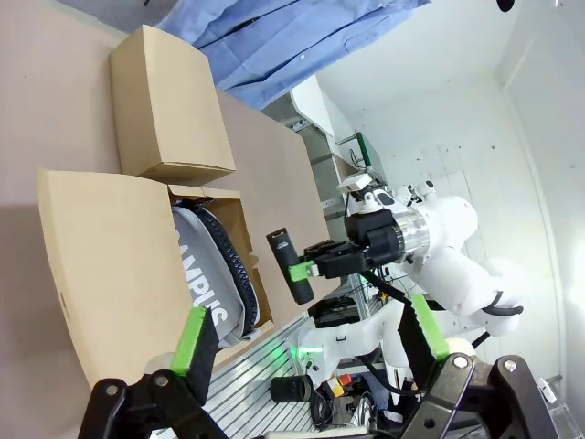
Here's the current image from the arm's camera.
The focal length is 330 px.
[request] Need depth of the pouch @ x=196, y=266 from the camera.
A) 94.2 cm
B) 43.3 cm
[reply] B
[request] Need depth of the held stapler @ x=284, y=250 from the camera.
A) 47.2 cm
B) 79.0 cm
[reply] A
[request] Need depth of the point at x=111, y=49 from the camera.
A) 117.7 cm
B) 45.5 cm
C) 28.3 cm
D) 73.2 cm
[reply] B
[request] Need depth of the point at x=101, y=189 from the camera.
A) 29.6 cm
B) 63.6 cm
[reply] A
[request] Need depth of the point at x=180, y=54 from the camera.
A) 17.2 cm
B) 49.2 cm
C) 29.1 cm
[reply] B
